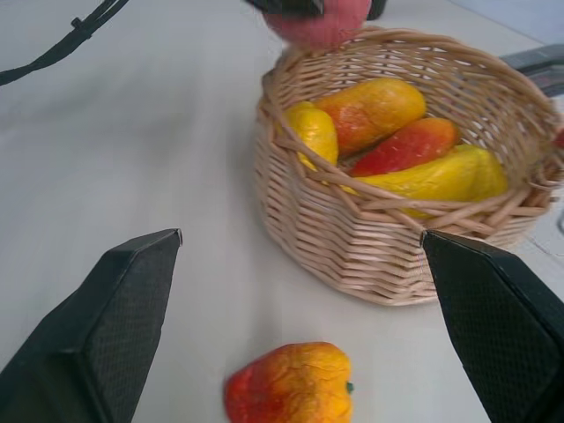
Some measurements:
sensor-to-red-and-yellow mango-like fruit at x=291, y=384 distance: 16.9 centimeters
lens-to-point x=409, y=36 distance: 29.2 centimeters
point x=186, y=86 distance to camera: 40.9 centimeters
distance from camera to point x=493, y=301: 6.9 centimeters
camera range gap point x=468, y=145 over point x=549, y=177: 6.5 centimeters
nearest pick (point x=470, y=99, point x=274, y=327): point x=274, y=327
